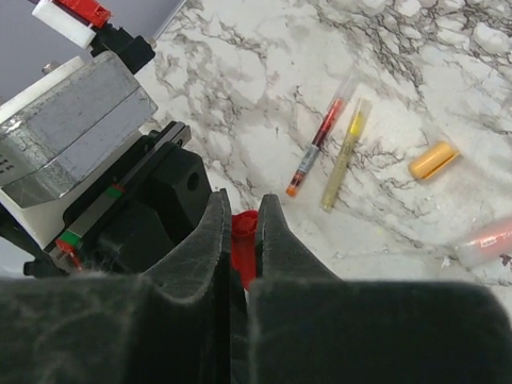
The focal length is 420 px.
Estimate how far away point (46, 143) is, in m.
0.103
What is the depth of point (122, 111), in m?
0.120
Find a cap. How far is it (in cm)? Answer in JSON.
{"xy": [433, 161], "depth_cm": 36.8}
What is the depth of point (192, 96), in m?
0.549
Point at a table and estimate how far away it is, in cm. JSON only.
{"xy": [479, 19], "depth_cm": 40.5}
